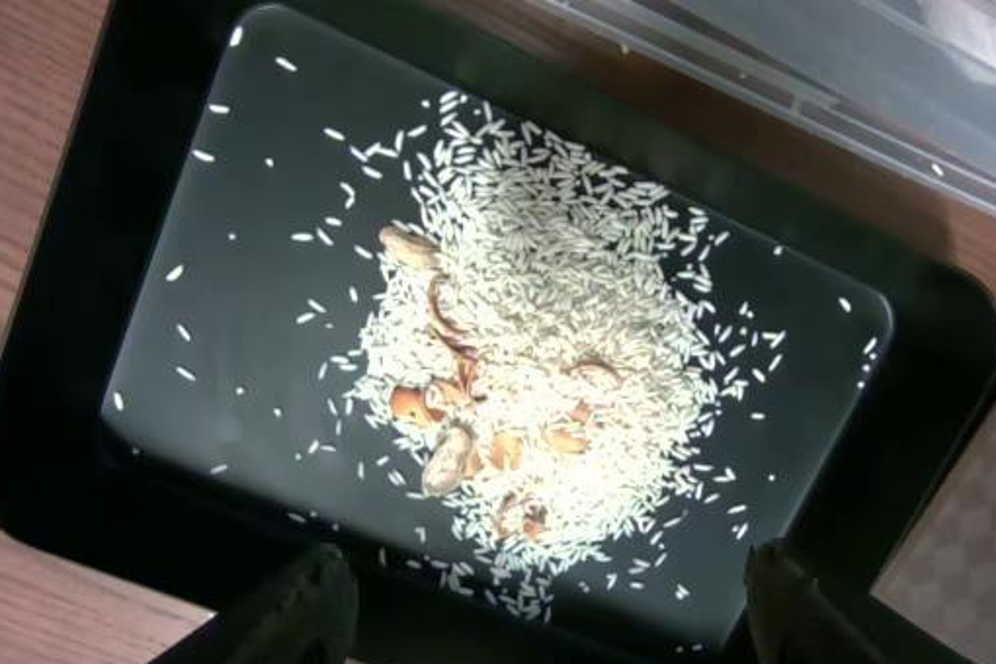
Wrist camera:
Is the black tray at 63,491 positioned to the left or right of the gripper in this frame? Left
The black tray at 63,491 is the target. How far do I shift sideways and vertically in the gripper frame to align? Left 154 millimetres and down 57 millimetres
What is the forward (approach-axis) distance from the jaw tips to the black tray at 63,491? Approx. 91 millimetres
